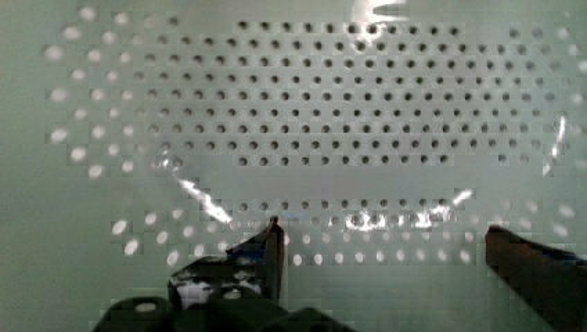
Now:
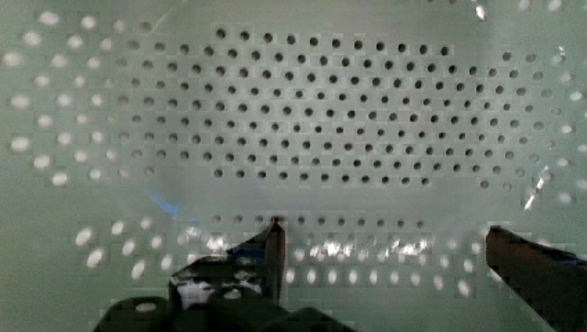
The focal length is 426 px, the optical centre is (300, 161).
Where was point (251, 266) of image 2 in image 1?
on the gripper
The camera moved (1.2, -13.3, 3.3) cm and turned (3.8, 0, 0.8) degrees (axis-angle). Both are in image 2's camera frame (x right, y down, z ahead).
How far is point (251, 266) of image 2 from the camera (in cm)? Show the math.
Match in image 1: it moves with the camera, so can't triangulate
Depth by eye ~ 12.0 cm
